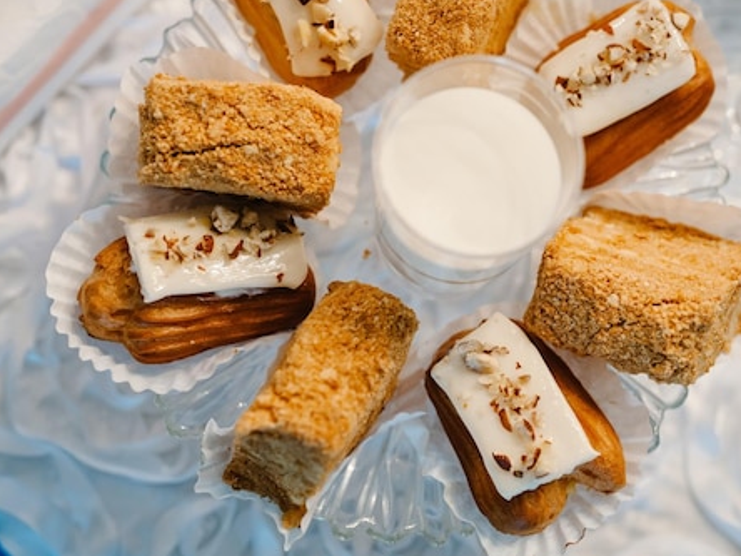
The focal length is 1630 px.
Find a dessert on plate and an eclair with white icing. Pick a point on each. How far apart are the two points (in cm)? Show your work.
Dessert on plate: pixel (321, 396), depth ≈ 52.5 cm
Eclair with white icing: pixel (197, 281), depth ≈ 54.1 cm
Difference in the image plane ≈ 5.6 cm
Depth difference = 54.1 - 52.5 = 1.6 cm
Total distance = √(difference in the image plane² + depth difference²) = √(5.6² + 1.6²) = 5.8 cm
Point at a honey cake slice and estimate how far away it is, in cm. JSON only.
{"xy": [641, 293], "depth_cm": 54.4}
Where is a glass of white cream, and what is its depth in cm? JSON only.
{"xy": [471, 169], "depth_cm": 56.4}
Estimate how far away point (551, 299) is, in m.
0.548
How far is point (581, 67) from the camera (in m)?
0.571
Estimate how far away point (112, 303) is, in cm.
54.2
